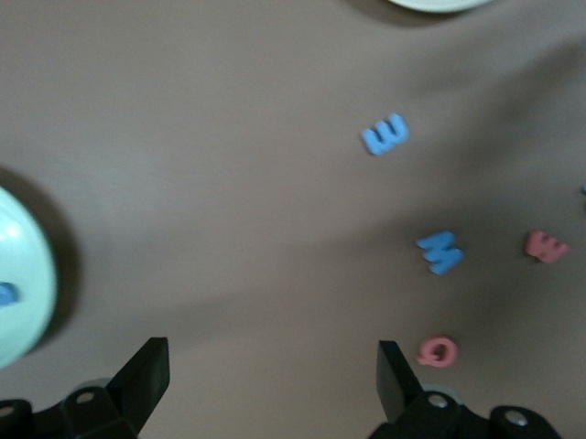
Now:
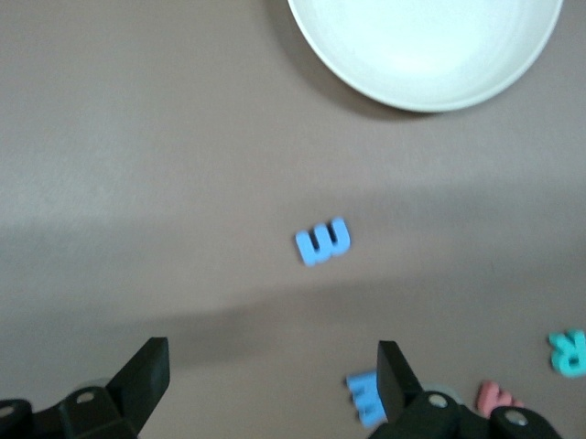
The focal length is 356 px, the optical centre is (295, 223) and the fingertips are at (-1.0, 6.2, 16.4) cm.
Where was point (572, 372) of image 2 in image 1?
out of view
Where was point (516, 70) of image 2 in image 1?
out of view
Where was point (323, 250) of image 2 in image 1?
[387, 140]
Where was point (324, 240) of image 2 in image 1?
[386, 133]
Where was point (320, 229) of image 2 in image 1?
[381, 125]
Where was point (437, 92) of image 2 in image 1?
out of view
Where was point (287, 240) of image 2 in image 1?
[355, 138]
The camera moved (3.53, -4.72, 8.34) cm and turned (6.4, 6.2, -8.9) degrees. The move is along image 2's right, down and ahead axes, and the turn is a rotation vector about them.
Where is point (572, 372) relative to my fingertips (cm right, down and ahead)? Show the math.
In image 1: out of view, so can't triangulate
Estimated depth ≈ 28.4 cm
Right of the camera ≈ 22.3 cm
Down from the camera ≈ 12.1 cm
Offset = (right, down, depth) - fingertips = (22.3, 12.1, 28.4) - (-1.0, 6.2, 16.4) = (23.3, 5.9, 12.0) cm
Is that point where the fingertips would close? no
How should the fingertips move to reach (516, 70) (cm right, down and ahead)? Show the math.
In image 1: out of view, so can't triangulate
Estimated depth ≈ 24.5 cm
Right of the camera ≈ 15.4 cm
Down from the camera ≈ -10.6 cm
Offset = (right, down, depth) - fingertips = (15.4, -10.6, 24.5) - (-1.0, 6.2, 16.4) = (16.4, -16.8, 8.1) cm
Is that point where the fingertips would close? no
